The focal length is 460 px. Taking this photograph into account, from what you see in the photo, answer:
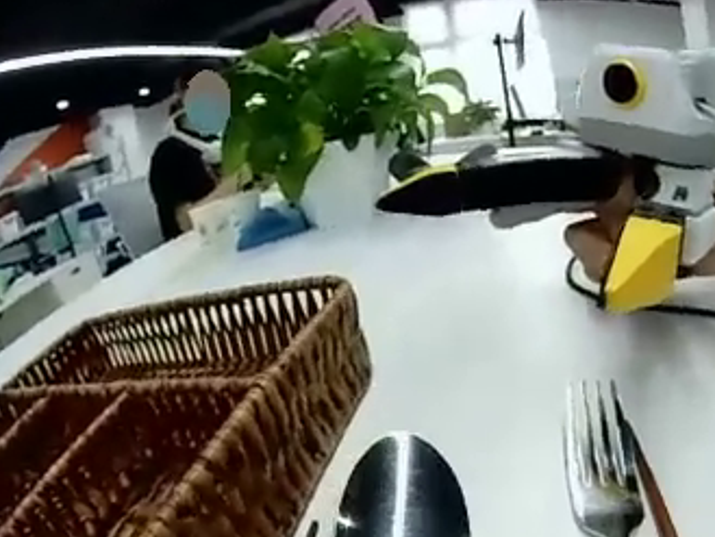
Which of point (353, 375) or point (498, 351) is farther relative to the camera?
point (498, 351)

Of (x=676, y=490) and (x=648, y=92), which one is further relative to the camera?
(x=648, y=92)

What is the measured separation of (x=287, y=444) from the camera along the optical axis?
0.525 ft

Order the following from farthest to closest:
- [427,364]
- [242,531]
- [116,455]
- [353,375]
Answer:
1. [427,364]
2. [353,375]
3. [116,455]
4. [242,531]

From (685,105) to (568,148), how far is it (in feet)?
0.242

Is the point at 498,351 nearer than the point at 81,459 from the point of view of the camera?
No

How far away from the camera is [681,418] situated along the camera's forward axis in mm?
173

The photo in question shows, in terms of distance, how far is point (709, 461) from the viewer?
0.469 feet

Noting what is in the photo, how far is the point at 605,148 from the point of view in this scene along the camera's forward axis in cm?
21.8

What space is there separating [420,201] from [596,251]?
0.103 m

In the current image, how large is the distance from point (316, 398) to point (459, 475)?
0.067m

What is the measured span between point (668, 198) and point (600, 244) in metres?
0.057

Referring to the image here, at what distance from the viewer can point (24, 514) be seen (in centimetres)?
12.3

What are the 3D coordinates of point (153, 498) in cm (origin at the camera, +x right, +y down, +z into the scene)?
(-9.5, 9.6, 17.3)

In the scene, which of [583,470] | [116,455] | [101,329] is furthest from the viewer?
[101,329]

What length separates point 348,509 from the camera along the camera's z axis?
143 mm

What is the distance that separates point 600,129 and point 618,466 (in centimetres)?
16.6

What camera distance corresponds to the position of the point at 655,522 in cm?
12.2

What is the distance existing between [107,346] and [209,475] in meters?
0.251

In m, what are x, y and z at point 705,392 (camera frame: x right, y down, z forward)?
(0.184, 0.053, 0.187)

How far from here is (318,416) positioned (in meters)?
0.184

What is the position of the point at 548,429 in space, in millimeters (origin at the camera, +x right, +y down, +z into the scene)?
(87, 70, 185)

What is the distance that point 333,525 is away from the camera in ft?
0.500
